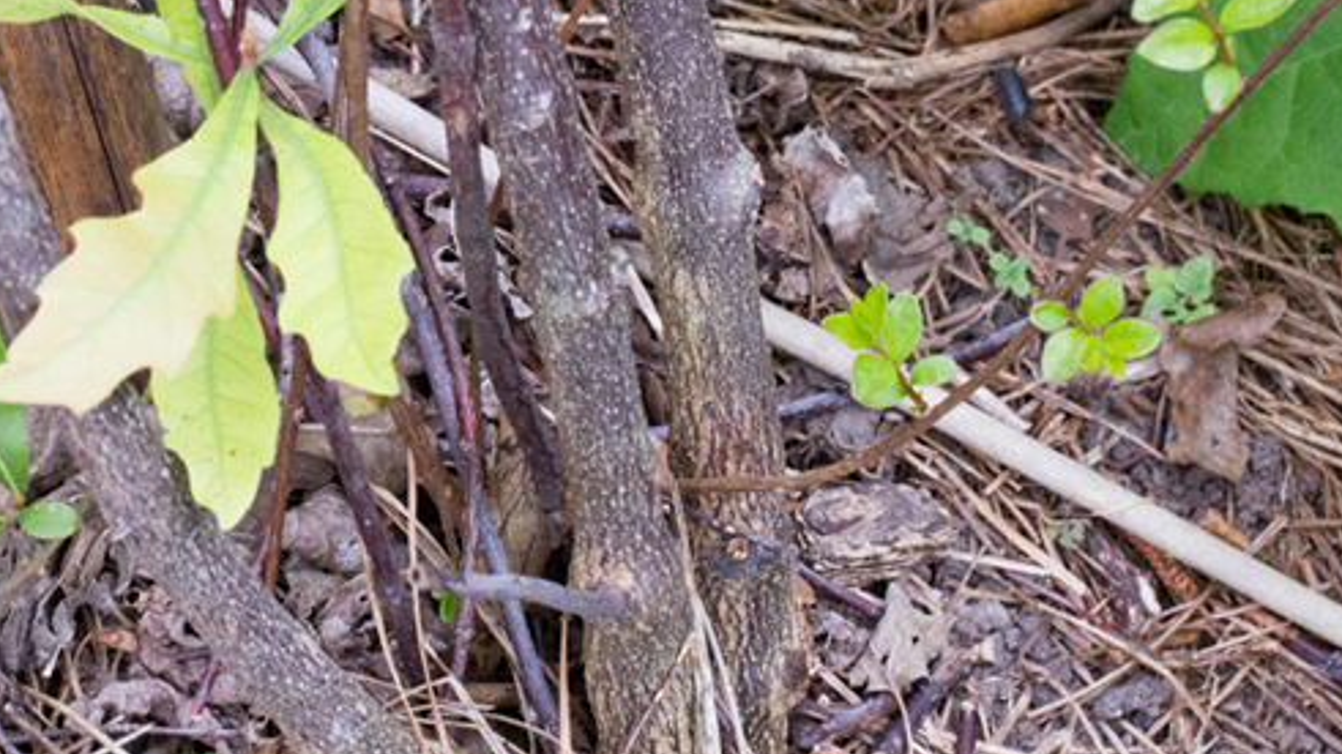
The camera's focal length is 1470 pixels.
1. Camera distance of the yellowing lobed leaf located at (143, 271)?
11.9 inches
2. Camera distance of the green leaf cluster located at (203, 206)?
12.2 inches
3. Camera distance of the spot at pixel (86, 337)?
11.7 inches
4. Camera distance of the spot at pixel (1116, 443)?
24.3 inches
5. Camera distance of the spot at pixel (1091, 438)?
24.3 inches
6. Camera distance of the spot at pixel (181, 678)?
19.2 inches
